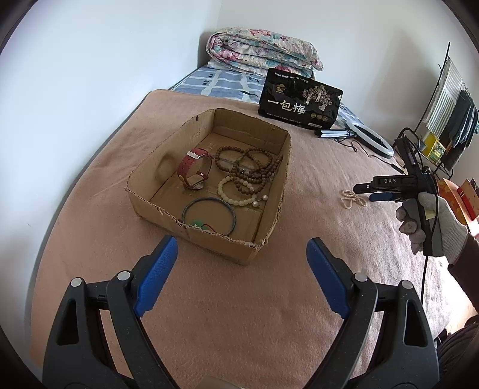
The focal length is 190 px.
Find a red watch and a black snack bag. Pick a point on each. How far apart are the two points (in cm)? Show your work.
Red watch: pixel (192, 182), depth ≈ 26.1 cm
Black snack bag: pixel (292, 97), depth ≈ 46.3 cm
Gap in the image plane ≈ 32.9 cm
Depth gap = 46.3 - 26.1 = 20.2 cm
Straight-line distance = √(gap in the image plane² + depth gap²) = √(32.9² + 20.2²) = 38.6 cm
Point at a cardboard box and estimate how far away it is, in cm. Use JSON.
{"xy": [158, 196], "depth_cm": 24.9}
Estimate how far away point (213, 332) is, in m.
0.152
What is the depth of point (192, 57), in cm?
79.1
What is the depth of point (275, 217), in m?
0.193
